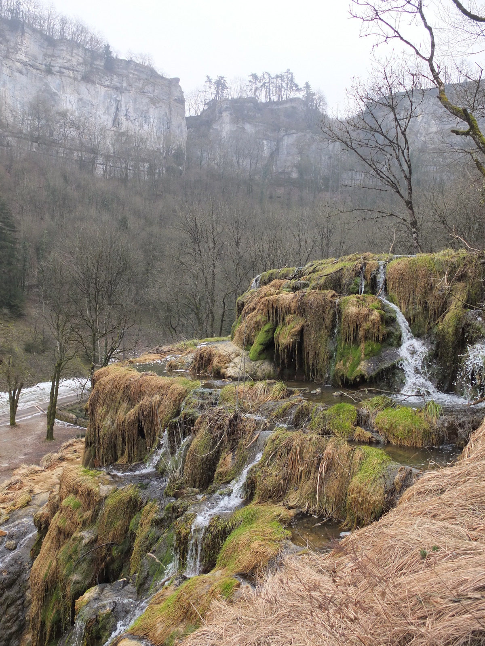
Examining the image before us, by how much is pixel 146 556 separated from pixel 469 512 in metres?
3.72

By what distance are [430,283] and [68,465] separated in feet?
31.5

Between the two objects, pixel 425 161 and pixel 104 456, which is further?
pixel 425 161

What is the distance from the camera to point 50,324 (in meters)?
19.4

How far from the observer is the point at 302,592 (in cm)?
231

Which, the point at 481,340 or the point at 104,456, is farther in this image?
the point at 104,456

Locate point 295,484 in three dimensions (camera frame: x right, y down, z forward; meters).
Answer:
(0.60, 1.83, 4.39)

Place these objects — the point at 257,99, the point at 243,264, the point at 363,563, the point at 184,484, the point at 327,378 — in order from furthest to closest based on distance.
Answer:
the point at 257,99
the point at 243,264
the point at 327,378
the point at 184,484
the point at 363,563

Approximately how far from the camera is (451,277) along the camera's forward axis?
23.7 feet

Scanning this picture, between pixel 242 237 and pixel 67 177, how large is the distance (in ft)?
88.9

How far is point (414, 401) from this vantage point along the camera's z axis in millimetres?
6262

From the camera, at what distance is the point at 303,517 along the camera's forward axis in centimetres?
394

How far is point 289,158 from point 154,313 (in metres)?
48.8

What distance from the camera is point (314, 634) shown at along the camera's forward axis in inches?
74.3

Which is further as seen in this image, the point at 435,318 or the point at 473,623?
the point at 435,318

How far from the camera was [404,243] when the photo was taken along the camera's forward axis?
19375mm

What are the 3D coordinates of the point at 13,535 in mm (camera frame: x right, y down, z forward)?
(-4422, 4117, 7504)

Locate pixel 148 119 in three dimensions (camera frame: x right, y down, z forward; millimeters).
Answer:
(-16576, -35813, 68250)

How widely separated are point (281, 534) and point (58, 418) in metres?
18.0

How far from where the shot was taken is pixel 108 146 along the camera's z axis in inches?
2019

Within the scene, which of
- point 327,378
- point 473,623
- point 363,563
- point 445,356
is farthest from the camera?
point 327,378

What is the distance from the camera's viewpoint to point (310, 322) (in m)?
8.28

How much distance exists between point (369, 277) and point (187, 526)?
6740 mm
